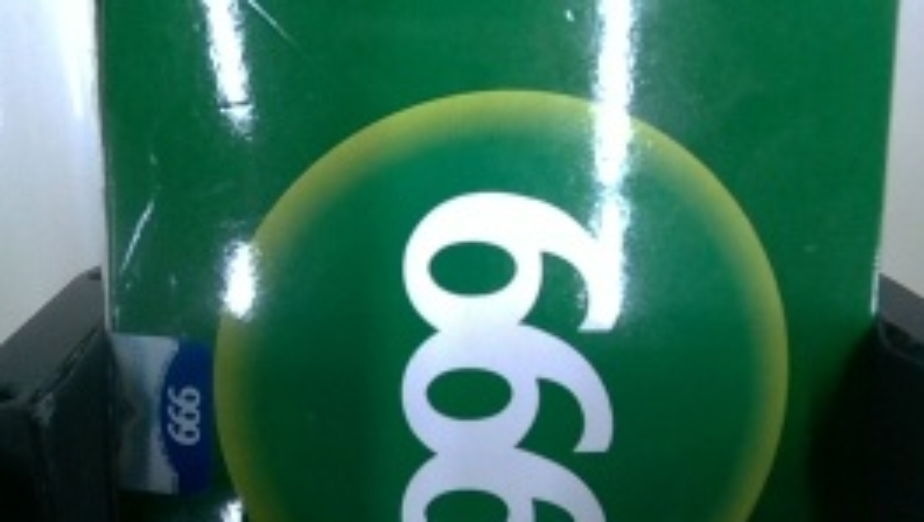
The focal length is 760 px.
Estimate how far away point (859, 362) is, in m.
0.078
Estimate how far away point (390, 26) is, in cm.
7.0
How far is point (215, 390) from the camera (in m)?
0.075
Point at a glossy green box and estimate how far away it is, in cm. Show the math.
Pixel: (495, 138)
Endpoints: (111, 291), (871, 295)
Size in the image = √((871 − 111)² + (295 − 291)²) = 760 px
True size ≈ 7.7 cm
Depth = focal length × true size / size in the image = 760 × 7.7 / 760 = 7.7 cm
